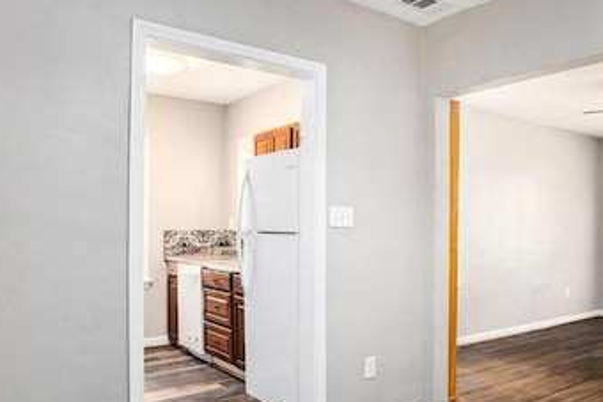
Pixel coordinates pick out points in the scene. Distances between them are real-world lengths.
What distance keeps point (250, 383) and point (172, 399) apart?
22.7 inches

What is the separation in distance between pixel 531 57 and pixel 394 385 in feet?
7.23

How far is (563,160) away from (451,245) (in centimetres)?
392

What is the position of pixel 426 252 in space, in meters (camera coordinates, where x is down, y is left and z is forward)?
(0.35, -0.86, 3.51)

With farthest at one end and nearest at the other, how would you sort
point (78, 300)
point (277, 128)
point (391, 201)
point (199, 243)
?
point (199, 243) > point (277, 128) > point (391, 201) > point (78, 300)

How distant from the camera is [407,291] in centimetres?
346

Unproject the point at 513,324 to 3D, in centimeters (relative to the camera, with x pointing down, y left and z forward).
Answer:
(149, -254, 594)

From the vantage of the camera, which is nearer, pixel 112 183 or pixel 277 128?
pixel 112 183

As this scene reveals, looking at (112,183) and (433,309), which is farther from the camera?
(433,309)

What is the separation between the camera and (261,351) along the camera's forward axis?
3.77 metres

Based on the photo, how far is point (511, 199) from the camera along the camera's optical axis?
237 inches

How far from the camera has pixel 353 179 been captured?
129 inches

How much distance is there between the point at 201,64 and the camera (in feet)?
16.2

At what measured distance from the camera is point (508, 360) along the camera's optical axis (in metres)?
4.76

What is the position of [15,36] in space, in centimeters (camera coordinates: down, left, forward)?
(-66, 113, 243)

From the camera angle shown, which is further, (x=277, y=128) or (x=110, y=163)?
(x=277, y=128)

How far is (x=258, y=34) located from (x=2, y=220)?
1.49 meters

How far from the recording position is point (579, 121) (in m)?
6.04

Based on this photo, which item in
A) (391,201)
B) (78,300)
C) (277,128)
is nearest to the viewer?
(78,300)

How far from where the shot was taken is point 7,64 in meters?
2.42

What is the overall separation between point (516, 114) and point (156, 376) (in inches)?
181

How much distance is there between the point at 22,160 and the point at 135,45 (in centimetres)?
71

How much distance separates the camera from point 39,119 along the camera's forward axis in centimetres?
247
